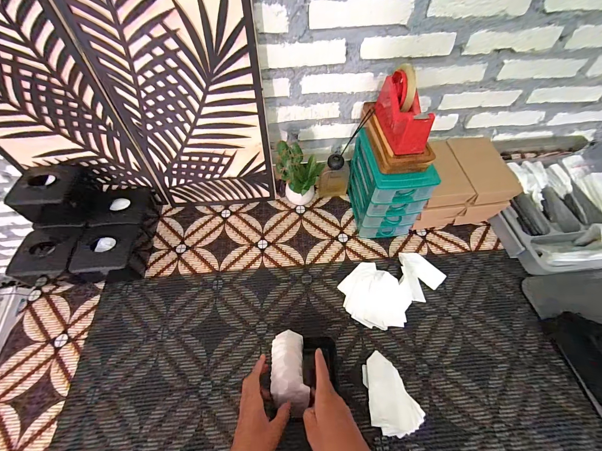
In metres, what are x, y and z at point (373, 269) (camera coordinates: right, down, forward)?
(0.174, 0.105, 0.638)

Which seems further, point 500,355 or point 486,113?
point 486,113

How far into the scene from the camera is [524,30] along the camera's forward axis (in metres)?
0.541

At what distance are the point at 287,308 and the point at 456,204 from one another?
487mm

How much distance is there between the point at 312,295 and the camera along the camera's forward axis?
0.623 meters

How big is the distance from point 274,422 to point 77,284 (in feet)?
1.914

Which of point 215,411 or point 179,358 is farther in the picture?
point 179,358

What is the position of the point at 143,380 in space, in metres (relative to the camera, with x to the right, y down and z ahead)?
(-0.315, 0.310, 0.532)

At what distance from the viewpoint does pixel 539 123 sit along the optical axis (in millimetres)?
748

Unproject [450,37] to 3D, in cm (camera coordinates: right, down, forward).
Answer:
(29.9, -37.9, 53.0)

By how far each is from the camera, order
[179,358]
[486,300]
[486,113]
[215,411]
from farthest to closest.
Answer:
[486,113] > [486,300] > [179,358] > [215,411]

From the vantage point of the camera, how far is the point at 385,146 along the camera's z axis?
542mm

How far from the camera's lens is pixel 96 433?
1.603 ft

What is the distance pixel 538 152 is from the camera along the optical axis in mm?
798

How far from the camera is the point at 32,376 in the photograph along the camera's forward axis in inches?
21.35

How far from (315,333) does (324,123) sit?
0.509 meters

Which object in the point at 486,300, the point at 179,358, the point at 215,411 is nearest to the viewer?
the point at 215,411

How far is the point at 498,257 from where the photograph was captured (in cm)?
67.4

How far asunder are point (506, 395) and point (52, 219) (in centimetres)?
106.4

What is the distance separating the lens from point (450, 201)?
677mm

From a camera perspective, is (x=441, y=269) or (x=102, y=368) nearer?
(x=102, y=368)

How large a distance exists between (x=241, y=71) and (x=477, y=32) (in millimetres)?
479

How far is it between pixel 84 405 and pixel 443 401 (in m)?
0.683
